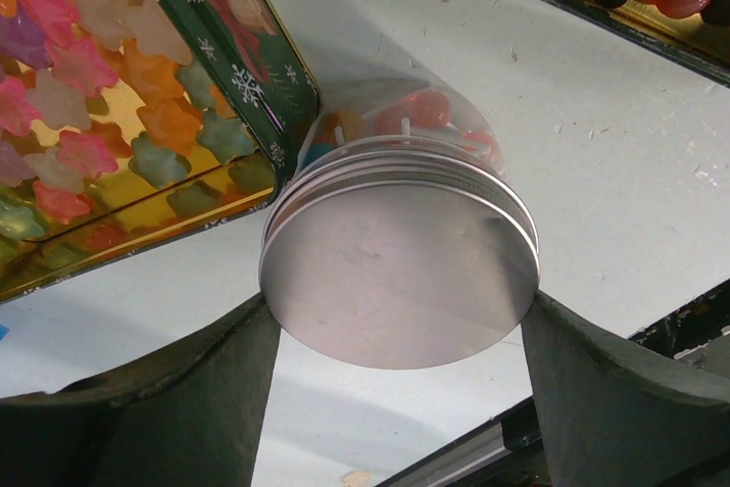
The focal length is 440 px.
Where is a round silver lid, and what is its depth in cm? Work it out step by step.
Pixel: (400, 275)
Edge pixels: (265, 244), (538, 280)
Apparent size = sqrt((538 - 265)^2 + (280 - 244)^2) = 275 px
Actual size ≈ 7.5 cm
Distance = focal length * actual size / apparent size = 440 * 7.5 / 275 = 12.0 cm
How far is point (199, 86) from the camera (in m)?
0.15
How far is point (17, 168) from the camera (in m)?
0.17
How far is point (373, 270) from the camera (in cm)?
12.1
